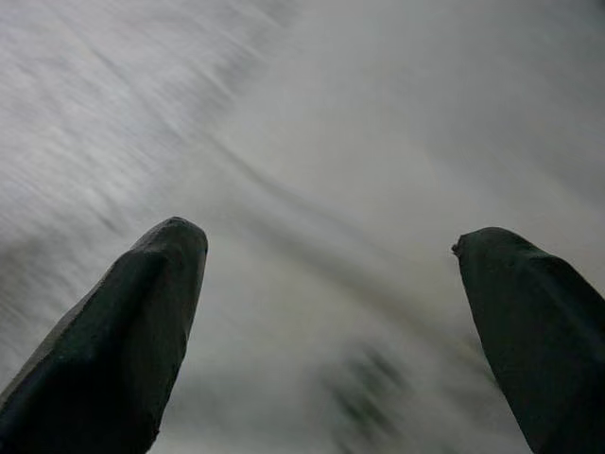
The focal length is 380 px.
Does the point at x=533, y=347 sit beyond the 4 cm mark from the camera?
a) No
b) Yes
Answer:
b) Yes
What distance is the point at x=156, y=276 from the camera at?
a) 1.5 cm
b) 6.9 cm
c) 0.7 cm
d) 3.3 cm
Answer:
b) 6.9 cm
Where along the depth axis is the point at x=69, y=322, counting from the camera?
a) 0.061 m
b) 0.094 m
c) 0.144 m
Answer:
a) 0.061 m
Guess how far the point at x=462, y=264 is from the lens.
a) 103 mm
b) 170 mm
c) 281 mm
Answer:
a) 103 mm
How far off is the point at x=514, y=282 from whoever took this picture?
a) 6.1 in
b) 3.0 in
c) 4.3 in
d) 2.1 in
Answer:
b) 3.0 in
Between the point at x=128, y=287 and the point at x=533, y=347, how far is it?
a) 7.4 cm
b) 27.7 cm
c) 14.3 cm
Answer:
a) 7.4 cm
